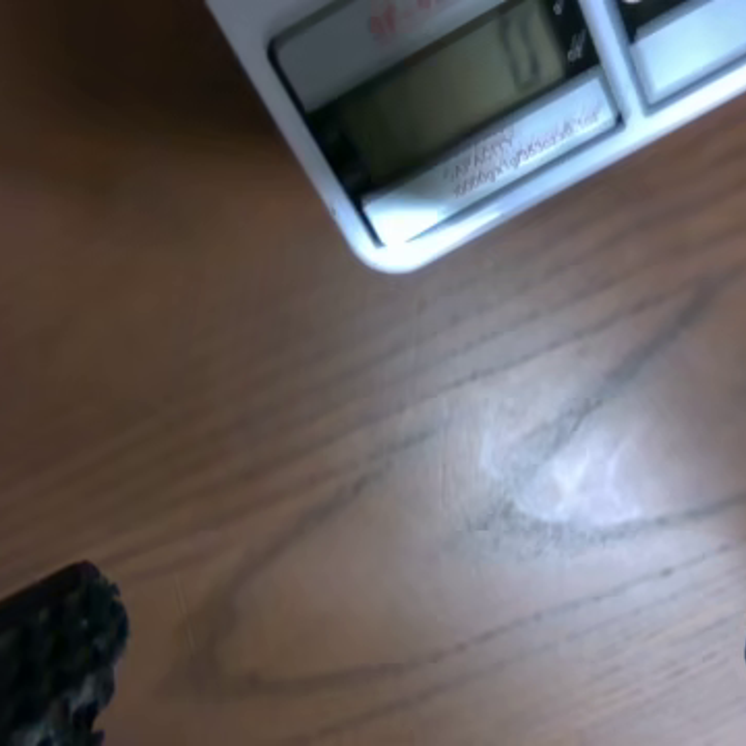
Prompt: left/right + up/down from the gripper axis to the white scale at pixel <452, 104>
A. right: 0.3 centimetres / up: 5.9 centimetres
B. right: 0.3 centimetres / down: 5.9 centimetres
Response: A

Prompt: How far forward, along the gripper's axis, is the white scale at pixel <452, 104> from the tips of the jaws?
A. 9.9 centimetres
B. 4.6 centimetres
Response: A

